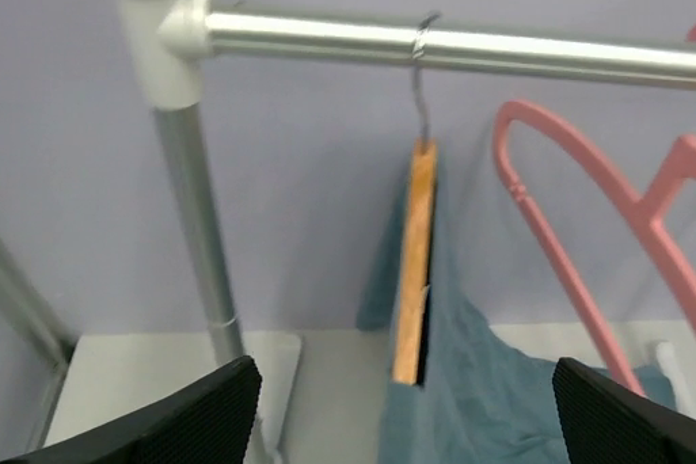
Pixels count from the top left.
- fingertips to the metal hook located at (415,65): 14.4 cm.
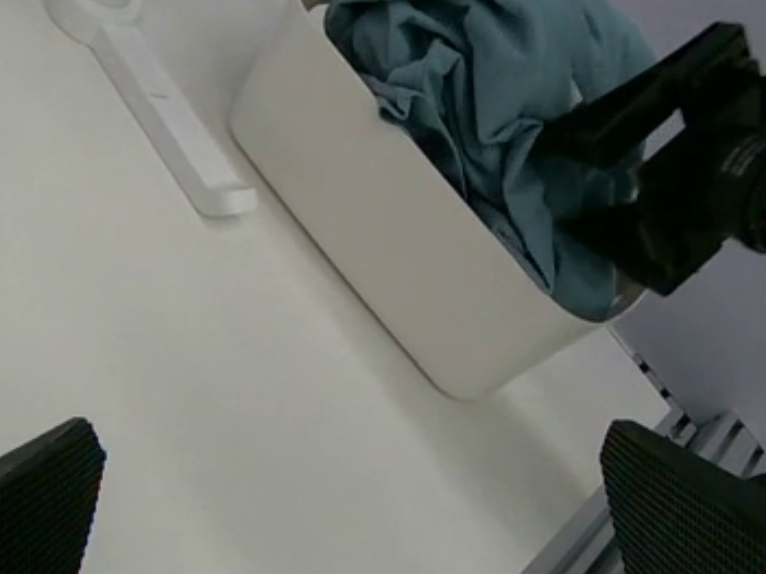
- fingertips to the white bin located at (439,280): 37.3 cm.
